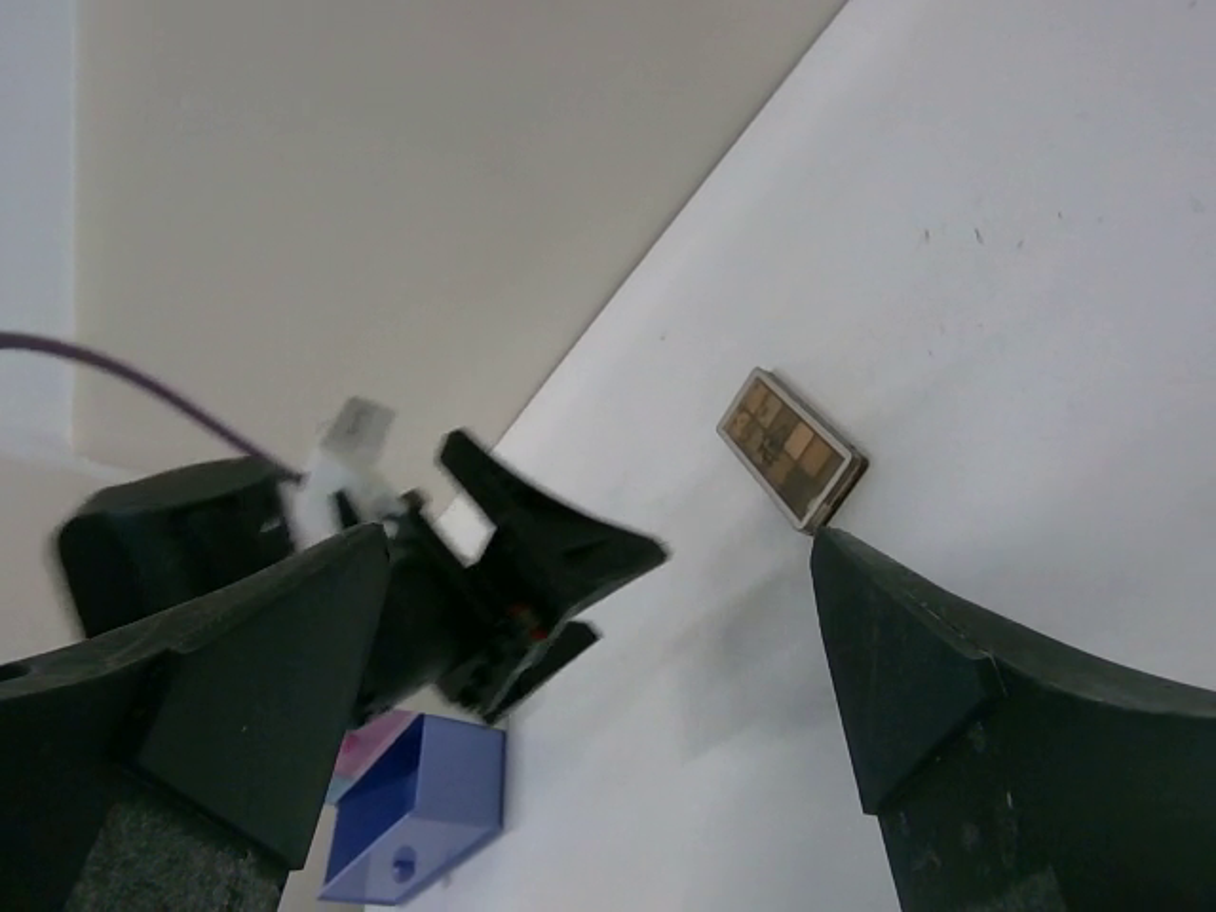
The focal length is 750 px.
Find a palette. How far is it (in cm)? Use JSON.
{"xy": [787, 445], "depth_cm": 43.9}
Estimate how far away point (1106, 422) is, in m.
0.286
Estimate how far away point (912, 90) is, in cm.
47.6
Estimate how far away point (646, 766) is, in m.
0.454
